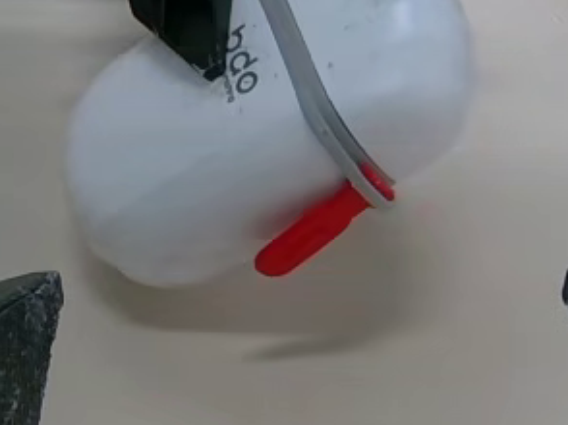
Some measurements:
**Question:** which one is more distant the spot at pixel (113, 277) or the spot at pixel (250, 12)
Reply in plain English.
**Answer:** The spot at pixel (113, 277) is the more distant one.

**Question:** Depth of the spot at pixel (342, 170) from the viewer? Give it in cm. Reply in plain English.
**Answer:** 17.5 cm.

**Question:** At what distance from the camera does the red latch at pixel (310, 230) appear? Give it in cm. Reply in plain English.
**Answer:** Estimated at 18.2 cm.

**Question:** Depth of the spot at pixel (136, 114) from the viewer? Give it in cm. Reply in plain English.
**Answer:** 18.7 cm.

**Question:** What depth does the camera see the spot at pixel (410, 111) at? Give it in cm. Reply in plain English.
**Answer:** 17.1 cm or so.

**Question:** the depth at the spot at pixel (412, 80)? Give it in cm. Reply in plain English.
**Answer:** Estimated at 17.0 cm.

